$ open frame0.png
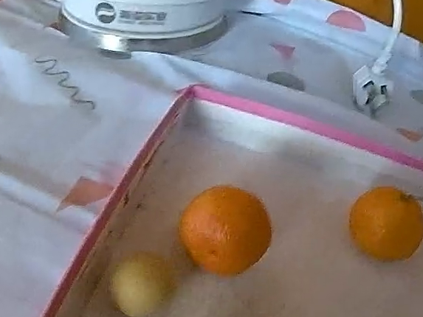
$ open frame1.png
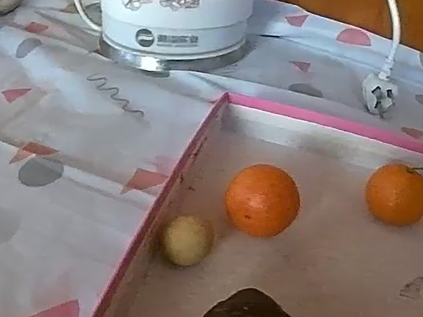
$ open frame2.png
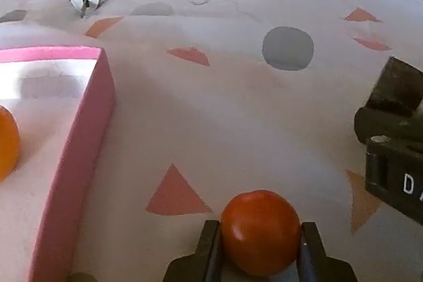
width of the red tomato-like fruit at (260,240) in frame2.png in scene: 2.6 centimeters
